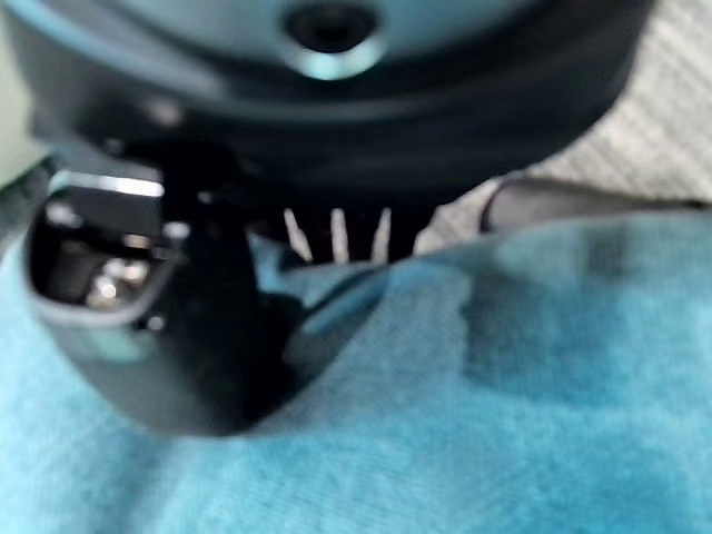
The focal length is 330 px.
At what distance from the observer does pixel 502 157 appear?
6.3 centimetres

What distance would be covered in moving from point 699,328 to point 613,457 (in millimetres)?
41

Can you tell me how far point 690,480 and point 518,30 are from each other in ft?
0.305

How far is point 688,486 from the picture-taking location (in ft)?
0.224

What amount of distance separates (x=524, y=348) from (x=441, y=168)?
4.8cm

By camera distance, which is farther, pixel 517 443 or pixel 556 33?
pixel 517 443

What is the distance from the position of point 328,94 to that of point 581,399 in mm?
84

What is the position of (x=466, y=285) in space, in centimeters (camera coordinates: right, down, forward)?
(2.9, 0.2, 8.8)

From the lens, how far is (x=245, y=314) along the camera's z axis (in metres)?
0.071

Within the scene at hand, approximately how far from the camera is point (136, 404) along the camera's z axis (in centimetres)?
6.6

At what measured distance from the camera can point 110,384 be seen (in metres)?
0.061

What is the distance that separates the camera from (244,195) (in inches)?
2.69

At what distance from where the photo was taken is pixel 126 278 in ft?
0.174

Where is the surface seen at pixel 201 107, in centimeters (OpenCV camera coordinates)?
(-2.1, -2.4, 4.7)

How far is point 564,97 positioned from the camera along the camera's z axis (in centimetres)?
5.2

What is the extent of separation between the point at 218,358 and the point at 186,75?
4.8 cm

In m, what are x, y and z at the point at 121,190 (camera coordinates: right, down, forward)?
(-0.033, -0.012, 0.048)

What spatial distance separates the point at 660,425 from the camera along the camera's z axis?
0.243ft

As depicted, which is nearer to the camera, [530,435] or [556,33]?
[556,33]

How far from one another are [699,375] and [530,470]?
0.048 m

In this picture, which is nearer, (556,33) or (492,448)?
(556,33)
